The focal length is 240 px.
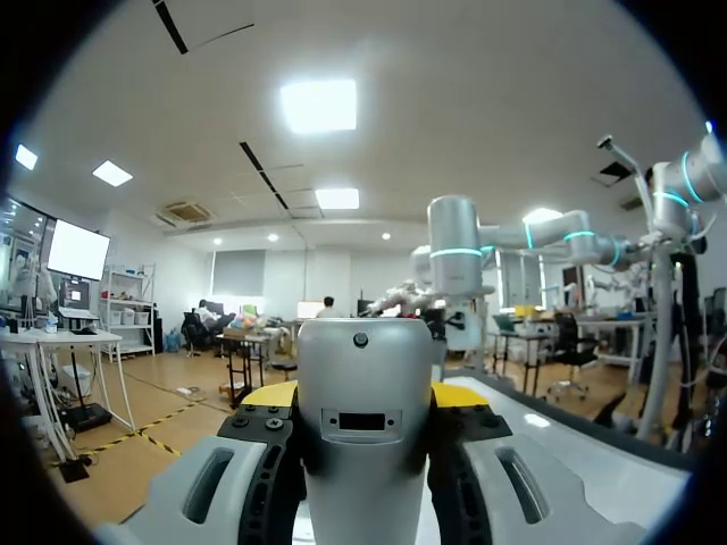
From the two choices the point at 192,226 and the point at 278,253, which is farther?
the point at 278,253

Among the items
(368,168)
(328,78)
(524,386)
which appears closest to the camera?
(328,78)

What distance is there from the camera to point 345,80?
1327mm

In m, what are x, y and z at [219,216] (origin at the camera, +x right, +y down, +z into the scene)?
(-2.682, -1.163, 3.604)

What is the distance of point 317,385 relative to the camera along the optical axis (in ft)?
0.238

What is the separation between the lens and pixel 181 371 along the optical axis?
98.81 inches

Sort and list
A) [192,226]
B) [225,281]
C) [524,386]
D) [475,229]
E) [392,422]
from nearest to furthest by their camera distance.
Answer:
[392,422] < [475,229] < [524,386] < [192,226] < [225,281]

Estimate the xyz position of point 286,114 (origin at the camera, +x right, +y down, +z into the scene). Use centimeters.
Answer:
(-71.9, -145.5, 163.4)

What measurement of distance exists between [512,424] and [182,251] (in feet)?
19.611

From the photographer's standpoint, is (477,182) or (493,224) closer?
(477,182)

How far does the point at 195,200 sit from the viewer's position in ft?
9.327

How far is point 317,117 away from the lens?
166.5 centimetres

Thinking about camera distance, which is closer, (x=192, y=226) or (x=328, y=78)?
(x=328, y=78)

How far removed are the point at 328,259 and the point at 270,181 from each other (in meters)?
2.487

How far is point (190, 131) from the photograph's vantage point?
1476mm

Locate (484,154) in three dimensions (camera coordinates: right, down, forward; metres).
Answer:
(1.293, -1.420, 2.213)

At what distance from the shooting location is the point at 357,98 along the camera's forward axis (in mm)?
1545

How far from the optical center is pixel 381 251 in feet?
17.012

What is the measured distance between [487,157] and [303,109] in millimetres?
2007

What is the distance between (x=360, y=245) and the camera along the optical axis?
526.7 centimetres

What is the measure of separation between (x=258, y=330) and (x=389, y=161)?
7.612 feet

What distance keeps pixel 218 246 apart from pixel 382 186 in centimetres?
404.0

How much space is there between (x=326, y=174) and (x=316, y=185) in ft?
1.063
